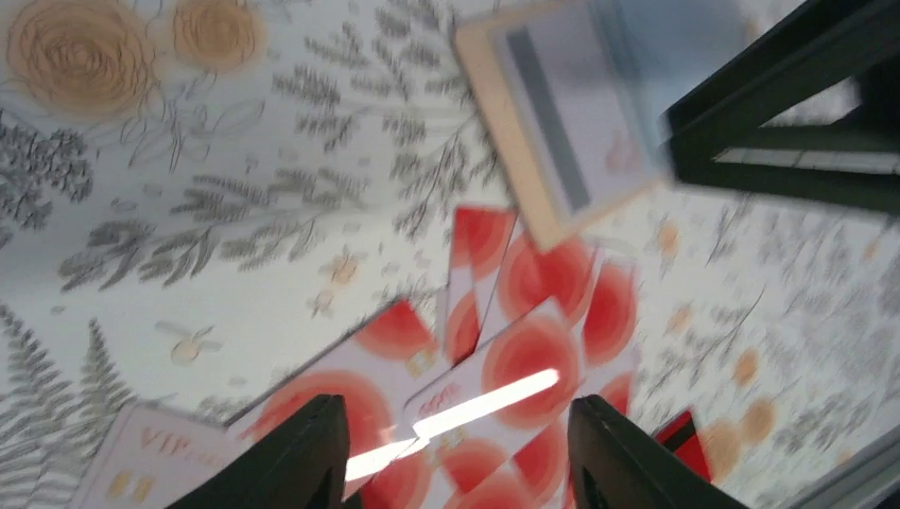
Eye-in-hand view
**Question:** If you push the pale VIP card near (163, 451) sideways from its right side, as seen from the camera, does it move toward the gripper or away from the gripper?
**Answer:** Away from the gripper.

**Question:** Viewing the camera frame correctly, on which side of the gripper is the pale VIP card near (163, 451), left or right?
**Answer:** Left.

